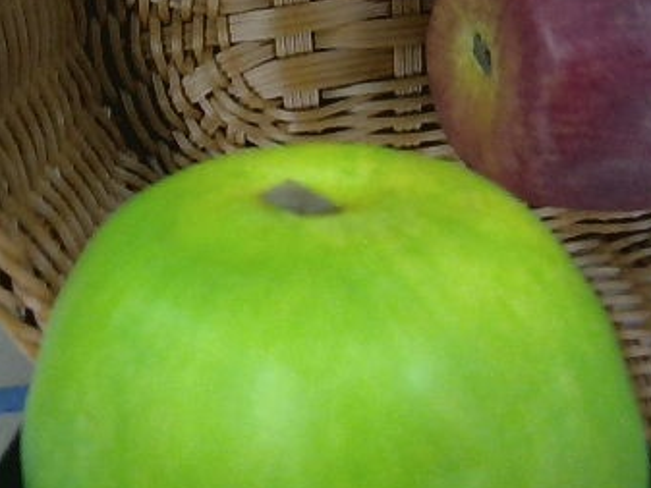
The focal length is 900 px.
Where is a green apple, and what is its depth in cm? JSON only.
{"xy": [327, 359], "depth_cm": 12.6}
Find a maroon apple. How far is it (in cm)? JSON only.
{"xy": [611, 41], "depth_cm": 19.6}
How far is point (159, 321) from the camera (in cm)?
13.2
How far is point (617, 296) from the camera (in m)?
0.28
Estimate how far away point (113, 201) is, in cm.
25.1
